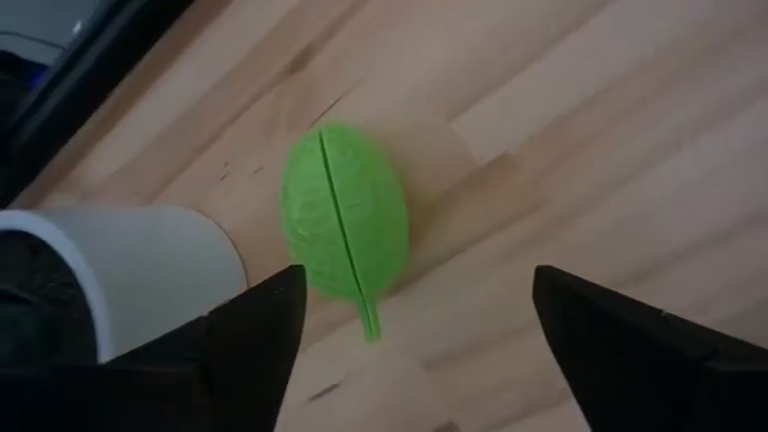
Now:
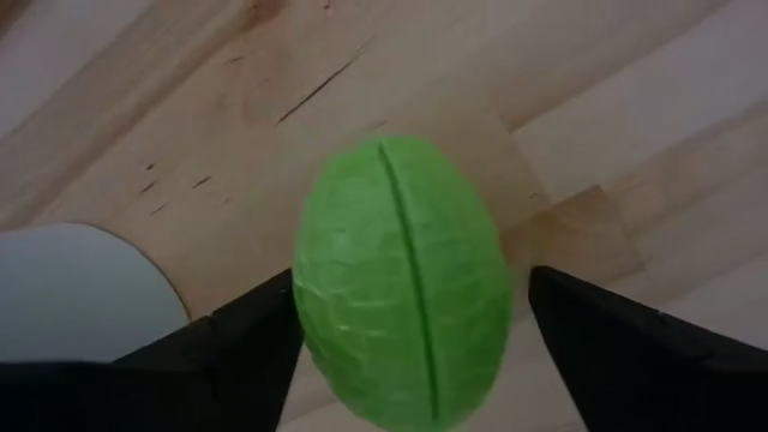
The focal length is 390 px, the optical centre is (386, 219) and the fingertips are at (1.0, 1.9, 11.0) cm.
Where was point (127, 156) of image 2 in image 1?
[212, 158]
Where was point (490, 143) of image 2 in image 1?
[433, 132]
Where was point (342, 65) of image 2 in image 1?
[345, 91]
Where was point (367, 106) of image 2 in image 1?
[359, 115]
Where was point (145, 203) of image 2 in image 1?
[221, 188]
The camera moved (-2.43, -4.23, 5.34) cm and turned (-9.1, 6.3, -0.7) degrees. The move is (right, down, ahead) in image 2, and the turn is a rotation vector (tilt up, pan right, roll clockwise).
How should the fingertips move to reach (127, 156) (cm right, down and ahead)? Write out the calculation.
In image 1: (212, 158)
Lens distortion: small
Corrected for the turn = (212, 158) rotated by (9.1, -6.3, 0.7) degrees = (150, 84)
Disparity in y = 84 - 156 = -72 px
Pixels from centre = 84 - 219 = -135 px
Depth = (focal length · move down - pixels from centre · move ahead) / disparity = (390 · (-4.23) - (-135) · 5.34) / (-72) = (-1649.7 - (-720.9)) / (-72) = -928.8 / (-72) = 12.9 cm
Right of the camera = (x - centre x) · depth / focal length = (127 - 386) · 12.9 / 390 = -8.6 cm
Down from the camera = (y - centre y) · depth / focal length = (156 - 219) · 12.9 / 390 = -2.1 cm
Offset = (right, down, depth) - fingertips = (-8.6, -2.1, 12.9) - (1.0, 1.9, 11.0) = (-9.6, -4.0, 1.9) cm
Between the fingers? no
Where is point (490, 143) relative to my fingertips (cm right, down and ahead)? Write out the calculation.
In image 1: (433, 132)
Lens distortion: small
Corrected for the turn = (433, 132) rotated by (9.1, -6.3, 0.7) degrees = (393, 65)
Disparity in x = 393 - 490 = -97 px
Pixels from centre = 393 - 386 = 7 px
Depth = (focal length · move right - pixels from centre · move ahead) / disparity = (390 · (-2.43) - 7 · 5.34) / (-97) = (-947.7 - 37.38) / (-97) = -985.08 / (-97) = 10.2 cm
Right of the camera = (x - centre x) · depth / focal length = (490 - 386) · 10.2 / 390 = 2.7 cm
Down from the camera = (y - centre y) · depth / focal length = (143 - 219) · 10.2 / 390 = -2.0 cm
Offset = (right, down, depth) - fingertips = (2.7, -2.0, 10.2) - (1.0, 1.9, 11.0) = (1.7, -3.9, -0.8) cm
Between the fingers? no
